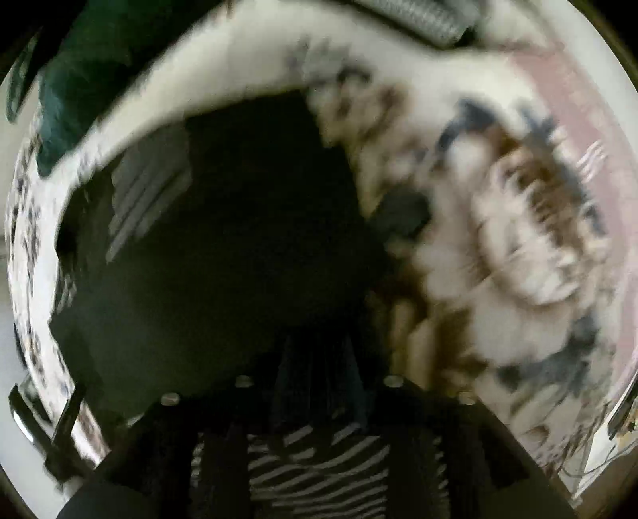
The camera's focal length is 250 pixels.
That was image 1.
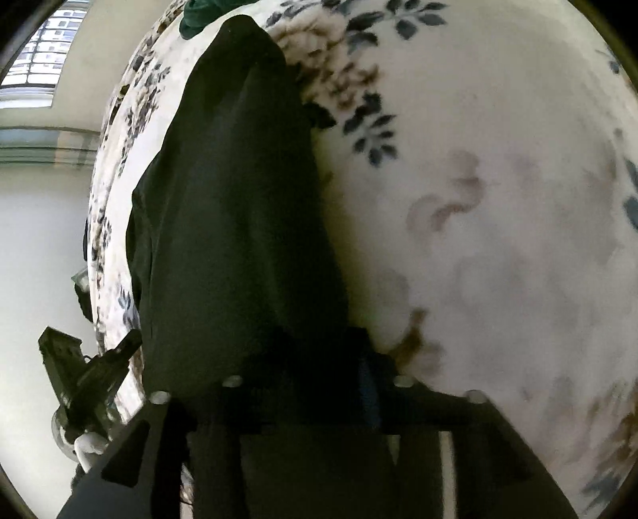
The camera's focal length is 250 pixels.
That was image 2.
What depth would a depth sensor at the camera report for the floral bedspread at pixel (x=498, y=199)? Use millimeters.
89

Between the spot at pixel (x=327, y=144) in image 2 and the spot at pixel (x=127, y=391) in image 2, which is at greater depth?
spot at pixel (x=127, y=391) in image 2

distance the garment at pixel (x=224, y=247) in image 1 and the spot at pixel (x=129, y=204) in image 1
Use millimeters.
125

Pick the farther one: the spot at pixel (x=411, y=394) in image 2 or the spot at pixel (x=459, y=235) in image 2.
spot at pixel (x=459, y=235) in image 2

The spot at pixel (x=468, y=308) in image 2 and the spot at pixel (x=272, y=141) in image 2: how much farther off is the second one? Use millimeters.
24

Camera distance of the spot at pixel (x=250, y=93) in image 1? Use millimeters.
163

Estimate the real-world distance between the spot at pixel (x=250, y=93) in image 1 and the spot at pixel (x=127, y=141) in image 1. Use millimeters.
151

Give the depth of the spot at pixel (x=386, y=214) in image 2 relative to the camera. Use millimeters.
119

